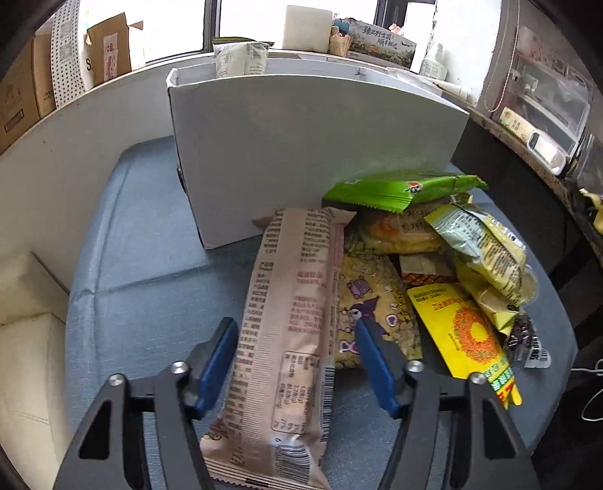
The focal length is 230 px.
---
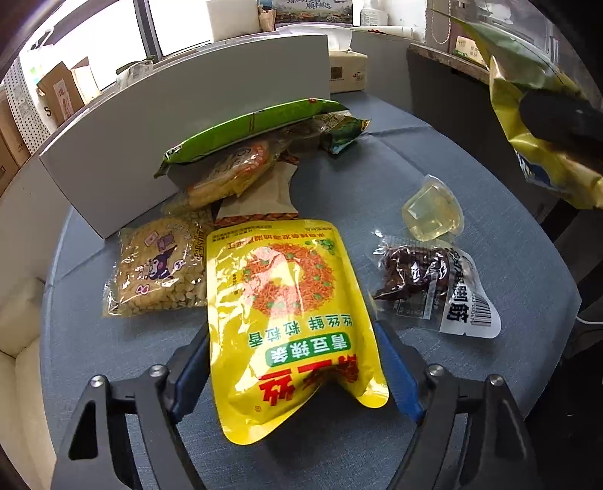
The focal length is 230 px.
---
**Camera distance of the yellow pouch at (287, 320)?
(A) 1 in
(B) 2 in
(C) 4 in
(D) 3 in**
C

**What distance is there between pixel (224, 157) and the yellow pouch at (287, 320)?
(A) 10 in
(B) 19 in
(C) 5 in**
C

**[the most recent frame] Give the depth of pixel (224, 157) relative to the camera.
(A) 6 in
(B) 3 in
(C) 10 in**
A

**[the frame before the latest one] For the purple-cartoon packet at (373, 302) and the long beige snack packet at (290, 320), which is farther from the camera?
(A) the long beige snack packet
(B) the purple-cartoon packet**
B

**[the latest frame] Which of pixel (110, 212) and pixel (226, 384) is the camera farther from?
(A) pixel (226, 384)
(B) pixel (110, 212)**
B

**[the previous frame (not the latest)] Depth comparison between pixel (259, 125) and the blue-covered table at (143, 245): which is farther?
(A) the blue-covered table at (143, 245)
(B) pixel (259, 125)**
A

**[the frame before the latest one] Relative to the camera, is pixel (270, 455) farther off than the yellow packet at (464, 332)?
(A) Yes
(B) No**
B

